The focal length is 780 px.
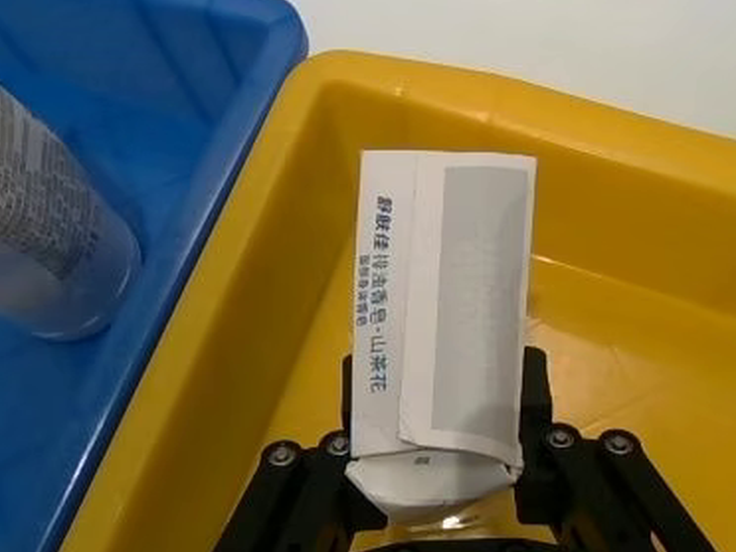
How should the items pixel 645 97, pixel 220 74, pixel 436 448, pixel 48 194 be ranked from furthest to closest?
pixel 645 97
pixel 220 74
pixel 48 194
pixel 436 448

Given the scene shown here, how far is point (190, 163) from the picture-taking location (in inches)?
10.54

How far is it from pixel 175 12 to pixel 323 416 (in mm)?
119

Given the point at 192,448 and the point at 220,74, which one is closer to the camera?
the point at 192,448

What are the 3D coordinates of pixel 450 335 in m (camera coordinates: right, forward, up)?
(0.015, 0.141, -0.011)

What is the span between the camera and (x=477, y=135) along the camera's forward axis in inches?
7.28

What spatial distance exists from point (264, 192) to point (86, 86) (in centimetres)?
12.9

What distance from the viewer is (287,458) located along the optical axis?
0.154 meters

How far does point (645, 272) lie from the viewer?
21.4cm

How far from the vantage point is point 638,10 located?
26.8cm

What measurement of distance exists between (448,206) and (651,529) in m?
0.069

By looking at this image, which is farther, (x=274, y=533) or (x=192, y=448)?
(x=192, y=448)

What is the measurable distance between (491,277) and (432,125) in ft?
0.206

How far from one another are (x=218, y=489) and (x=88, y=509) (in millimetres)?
51

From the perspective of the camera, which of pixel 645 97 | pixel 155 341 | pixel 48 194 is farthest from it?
pixel 645 97

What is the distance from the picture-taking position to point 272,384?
0.728ft

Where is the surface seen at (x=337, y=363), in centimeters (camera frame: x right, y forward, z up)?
(-0.9, 23.5, -2.6)

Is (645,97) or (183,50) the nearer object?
(183,50)

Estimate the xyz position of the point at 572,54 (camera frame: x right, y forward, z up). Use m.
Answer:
(0.071, 0.266, 0.076)

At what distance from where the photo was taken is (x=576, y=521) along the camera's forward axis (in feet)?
0.471

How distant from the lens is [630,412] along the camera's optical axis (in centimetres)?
21.7

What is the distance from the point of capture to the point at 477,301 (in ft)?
0.460

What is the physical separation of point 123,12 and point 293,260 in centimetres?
8.3
